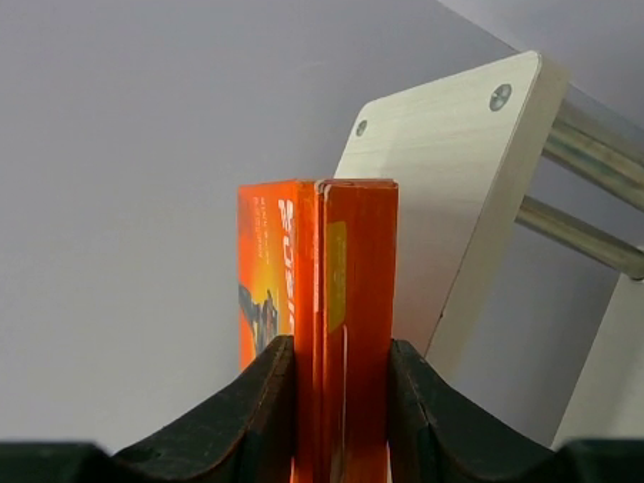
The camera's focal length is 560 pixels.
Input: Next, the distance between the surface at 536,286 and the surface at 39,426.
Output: 16.1 inches
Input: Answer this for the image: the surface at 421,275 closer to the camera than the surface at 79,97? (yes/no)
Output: Yes
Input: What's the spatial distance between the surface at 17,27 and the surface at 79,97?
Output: 2.1 inches
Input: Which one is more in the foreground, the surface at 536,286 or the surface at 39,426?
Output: The surface at 39,426
